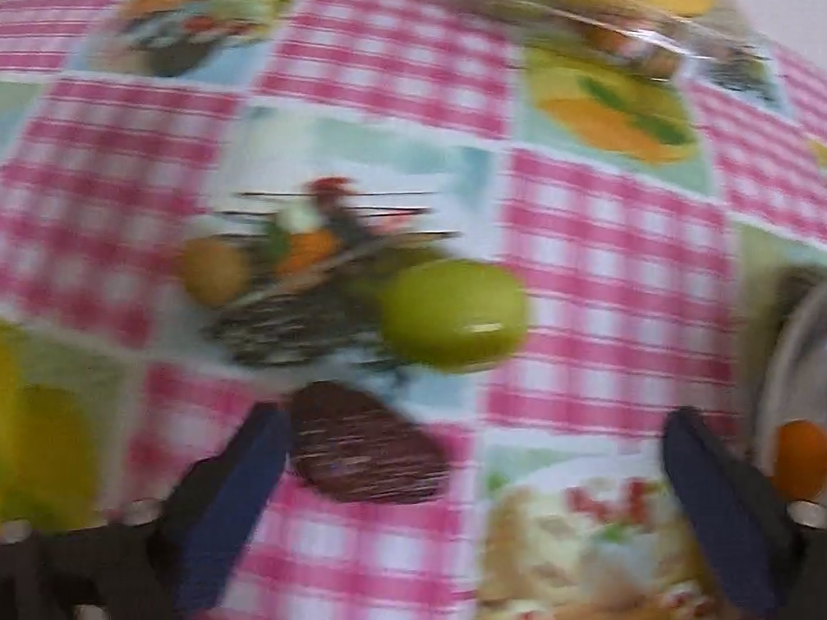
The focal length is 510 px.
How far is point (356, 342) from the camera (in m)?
0.18
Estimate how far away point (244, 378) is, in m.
0.16
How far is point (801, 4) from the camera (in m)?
0.35
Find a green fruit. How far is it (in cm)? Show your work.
Position in the image: (454, 316)
Edge pixels: (382, 315), (527, 315)
Size in the image = 527 - 382 = 145 px
Real size ~ 4.7 cm
Depth = focal length * real size / size in the image = 510 * 4.7 / 145 = 16.5 cm
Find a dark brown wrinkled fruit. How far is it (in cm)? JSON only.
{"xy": [354, 449], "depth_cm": 13.5}
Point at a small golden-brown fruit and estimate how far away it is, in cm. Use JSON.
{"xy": [213, 268], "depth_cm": 15.6}
